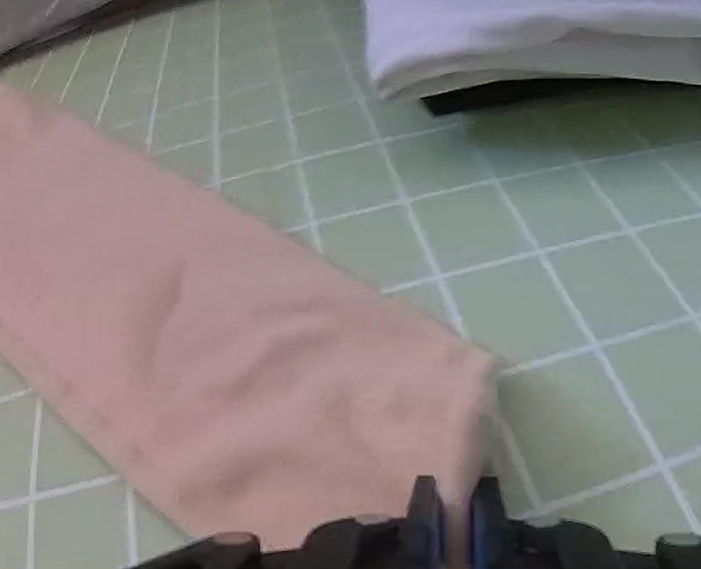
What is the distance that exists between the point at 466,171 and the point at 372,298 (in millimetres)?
85

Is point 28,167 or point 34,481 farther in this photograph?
point 28,167

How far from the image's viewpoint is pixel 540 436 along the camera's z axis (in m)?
0.171

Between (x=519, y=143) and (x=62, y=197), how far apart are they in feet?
0.710

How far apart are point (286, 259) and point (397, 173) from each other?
6.9 cm

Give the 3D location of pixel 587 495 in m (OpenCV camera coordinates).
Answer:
(0.061, 0.056, 0.156)

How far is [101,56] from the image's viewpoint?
449 mm

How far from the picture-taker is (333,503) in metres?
0.151

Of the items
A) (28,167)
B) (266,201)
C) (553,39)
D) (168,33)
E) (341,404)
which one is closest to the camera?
(341,404)

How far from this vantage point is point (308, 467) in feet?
0.530

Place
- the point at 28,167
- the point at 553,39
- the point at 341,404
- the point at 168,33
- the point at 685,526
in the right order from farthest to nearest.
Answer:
the point at 168,33 → the point at 28,167 → the point at 553,39 → the point at 341,404 → the point at 685,526

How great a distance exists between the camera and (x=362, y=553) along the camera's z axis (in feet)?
0.285

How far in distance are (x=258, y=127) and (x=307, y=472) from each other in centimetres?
20.5

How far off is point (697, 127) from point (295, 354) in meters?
0.217

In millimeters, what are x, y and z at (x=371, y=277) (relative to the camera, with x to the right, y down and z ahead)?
(7, -2, 227)

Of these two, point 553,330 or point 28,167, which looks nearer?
point 553,330

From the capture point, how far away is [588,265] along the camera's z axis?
0.707 ft

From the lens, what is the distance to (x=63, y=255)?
0.861 ft

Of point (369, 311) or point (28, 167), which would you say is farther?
point (28, 167)

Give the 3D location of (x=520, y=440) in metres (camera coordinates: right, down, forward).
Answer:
(0.047, 0.043, 0.171)

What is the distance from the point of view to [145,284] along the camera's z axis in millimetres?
238

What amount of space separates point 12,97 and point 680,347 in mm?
427

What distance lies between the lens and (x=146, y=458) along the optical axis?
18.5 cm
